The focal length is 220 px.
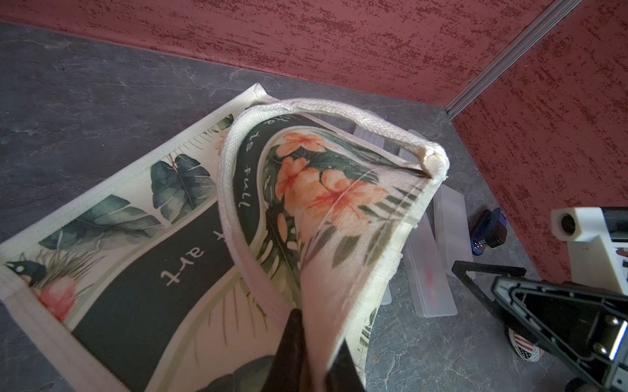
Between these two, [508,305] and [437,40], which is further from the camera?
[437,40]

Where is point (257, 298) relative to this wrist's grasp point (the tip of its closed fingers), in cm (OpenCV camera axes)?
(-2.8, 0.1, 2.1)

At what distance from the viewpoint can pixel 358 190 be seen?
107 millimetres

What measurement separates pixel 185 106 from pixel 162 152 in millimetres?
114

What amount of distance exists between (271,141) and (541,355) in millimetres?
644

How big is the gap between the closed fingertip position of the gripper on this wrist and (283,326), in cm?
1.6

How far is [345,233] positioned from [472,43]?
763mm

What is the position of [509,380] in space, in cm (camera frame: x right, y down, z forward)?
(34.6, 30.5, 38.4)

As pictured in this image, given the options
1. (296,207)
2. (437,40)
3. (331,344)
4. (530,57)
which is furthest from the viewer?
(530,57)

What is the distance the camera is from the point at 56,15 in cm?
38.2

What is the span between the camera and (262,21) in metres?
0.447

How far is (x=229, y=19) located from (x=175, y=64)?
13.6 cm

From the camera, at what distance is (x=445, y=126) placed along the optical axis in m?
0.711

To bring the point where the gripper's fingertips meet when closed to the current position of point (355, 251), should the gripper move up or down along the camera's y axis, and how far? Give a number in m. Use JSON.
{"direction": "up", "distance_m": 0.030}

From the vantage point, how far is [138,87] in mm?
383

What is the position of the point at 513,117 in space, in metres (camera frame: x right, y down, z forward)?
(0.596, -0.213, 0.650)

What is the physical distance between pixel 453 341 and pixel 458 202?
0.913 feet

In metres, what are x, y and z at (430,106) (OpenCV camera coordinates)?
(0.393, -0.271, 0.727)

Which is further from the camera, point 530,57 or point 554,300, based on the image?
point 530,57

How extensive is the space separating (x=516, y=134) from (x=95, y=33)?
1.039 meters

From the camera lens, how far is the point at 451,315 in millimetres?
374

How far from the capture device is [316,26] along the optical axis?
476 millimetres

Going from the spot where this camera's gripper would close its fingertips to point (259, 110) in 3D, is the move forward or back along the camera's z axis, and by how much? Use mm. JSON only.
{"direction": "forward", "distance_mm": 96}

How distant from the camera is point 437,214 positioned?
1.614ft

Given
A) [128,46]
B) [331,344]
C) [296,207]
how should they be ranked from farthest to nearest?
[128,46] > [296,207] > [331,344]

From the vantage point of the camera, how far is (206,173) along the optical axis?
12.49 inches

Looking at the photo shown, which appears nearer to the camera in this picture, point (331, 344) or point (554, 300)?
point (331, 344)
